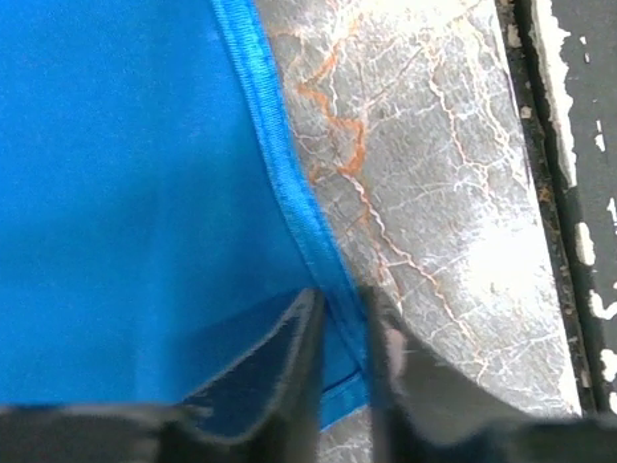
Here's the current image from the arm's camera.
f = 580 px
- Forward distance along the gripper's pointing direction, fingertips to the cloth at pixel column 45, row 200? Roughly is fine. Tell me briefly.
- Approximately 0.02 m.
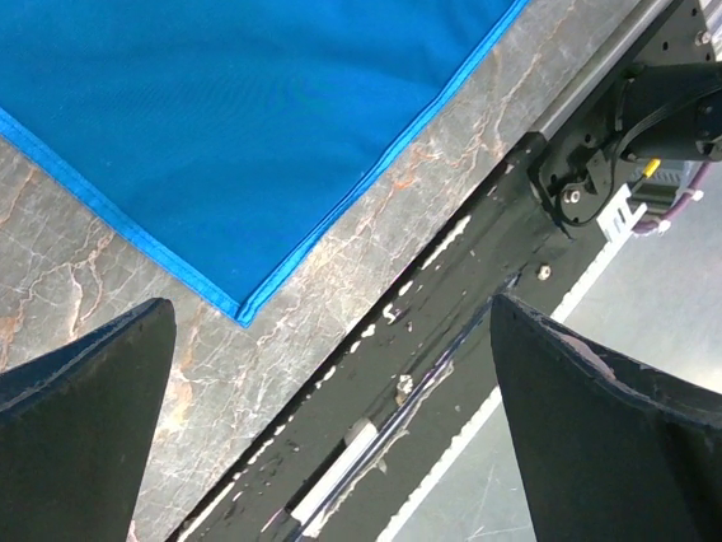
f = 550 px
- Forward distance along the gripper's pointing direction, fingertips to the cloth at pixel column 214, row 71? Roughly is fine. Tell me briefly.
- Approximately 0.14 m.
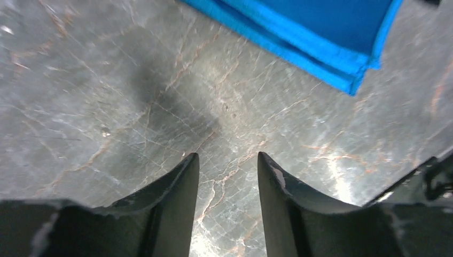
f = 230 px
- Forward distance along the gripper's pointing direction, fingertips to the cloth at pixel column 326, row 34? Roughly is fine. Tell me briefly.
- Approximately 0.09 m.
